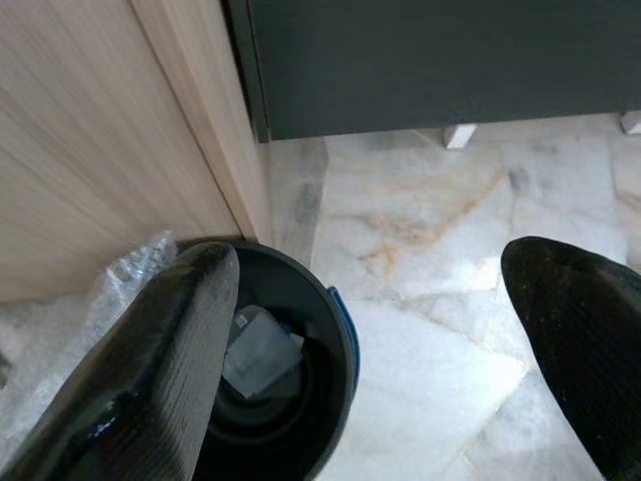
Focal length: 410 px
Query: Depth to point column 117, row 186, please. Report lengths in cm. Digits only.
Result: 32.1
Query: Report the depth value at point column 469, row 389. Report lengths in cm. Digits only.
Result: 66.9
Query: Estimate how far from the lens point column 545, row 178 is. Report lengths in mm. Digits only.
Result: 825
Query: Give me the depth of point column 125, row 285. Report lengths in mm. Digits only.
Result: 414
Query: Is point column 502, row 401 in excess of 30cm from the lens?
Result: Yes
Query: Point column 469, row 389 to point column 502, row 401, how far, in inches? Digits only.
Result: 2.2
